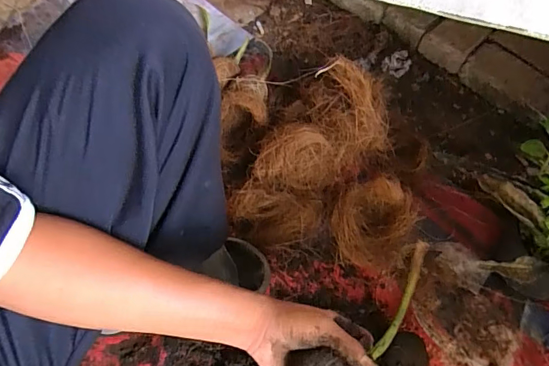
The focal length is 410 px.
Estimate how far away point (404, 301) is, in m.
0.400
